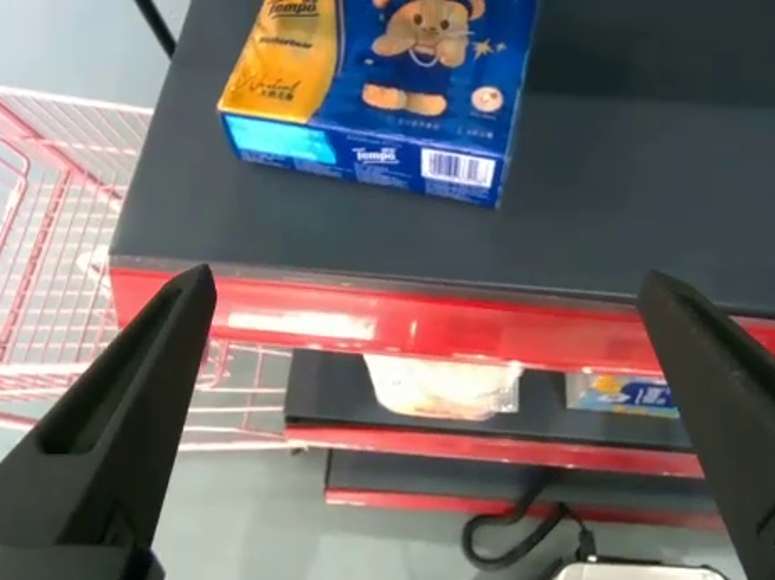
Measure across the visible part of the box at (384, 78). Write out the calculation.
Actual size ≈ 15.8 cm
Edges: (243, 51), (518, 105)
Apparent size = √((518 - 243)² + (105 - 51)²) = 280 px
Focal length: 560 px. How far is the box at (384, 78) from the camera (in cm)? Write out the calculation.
Depth = focal length · actual size / apparent size = 560 · 15.8 / 280 = 31.6 cm
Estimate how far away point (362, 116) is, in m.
0.293
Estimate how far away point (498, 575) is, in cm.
113.2
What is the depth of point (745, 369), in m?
0.100
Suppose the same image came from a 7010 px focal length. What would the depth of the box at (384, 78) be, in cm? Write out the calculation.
Depth = focal length · actual size / apparent size = 7010 · 15.8 / 280 = 395.6 cm
